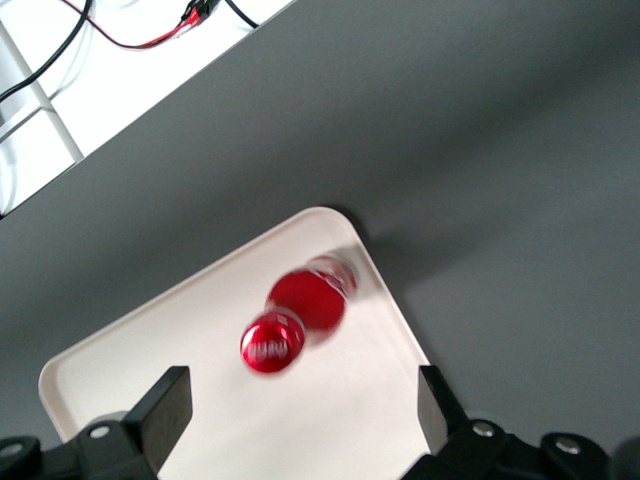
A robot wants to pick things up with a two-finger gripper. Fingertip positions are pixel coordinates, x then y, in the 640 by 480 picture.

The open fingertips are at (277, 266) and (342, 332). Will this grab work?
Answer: No

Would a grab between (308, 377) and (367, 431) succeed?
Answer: No

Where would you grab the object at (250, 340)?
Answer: [[247, 301], [316, 362]]

